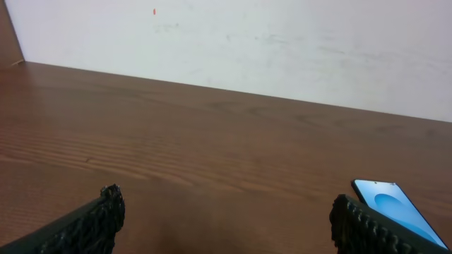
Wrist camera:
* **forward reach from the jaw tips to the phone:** 18.9cm
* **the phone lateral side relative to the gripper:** right
